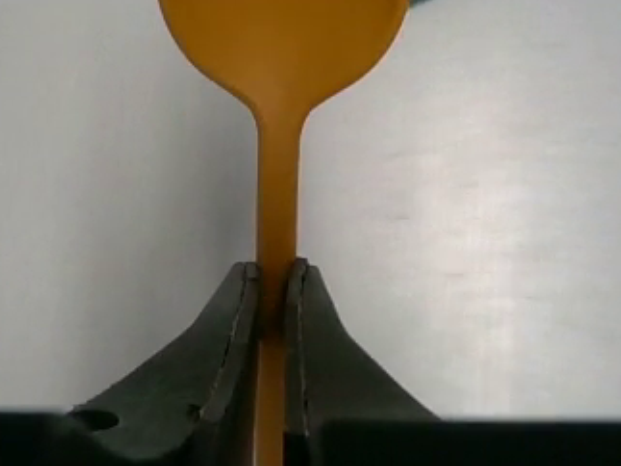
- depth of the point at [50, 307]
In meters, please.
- 0.295 m.
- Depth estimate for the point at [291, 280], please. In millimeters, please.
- 134 mm.
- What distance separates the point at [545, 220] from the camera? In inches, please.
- 11.2 in.
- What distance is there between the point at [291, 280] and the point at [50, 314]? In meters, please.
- 0.190 m.
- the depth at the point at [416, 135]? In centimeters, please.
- 28.8 cm.
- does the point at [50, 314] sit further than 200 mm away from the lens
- Yes.
